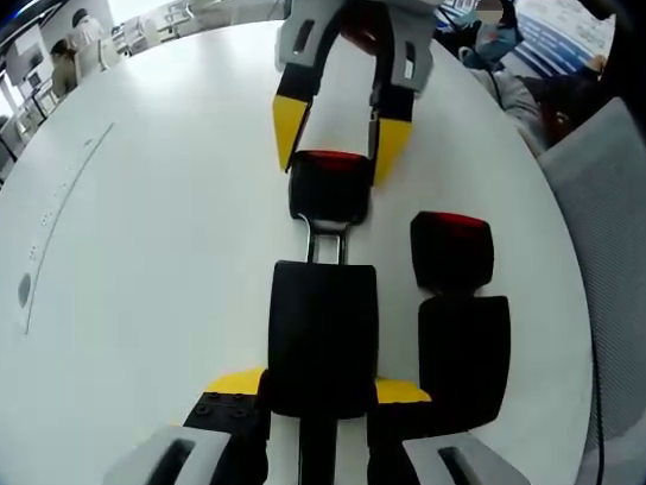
So which is further, pixel (191,337) or pixel (130,202)?
It would be pixel (130,202).
Measure the straight-line distance from pixel (130,202) to pixel (380,275).
They're about 7.9in apart.
pixel (206,90) further from lens than pixel (371,42)
Answer yes or no.
yes
how far between pixel (206,90) and pixel (371,42)
Around 7.8in.
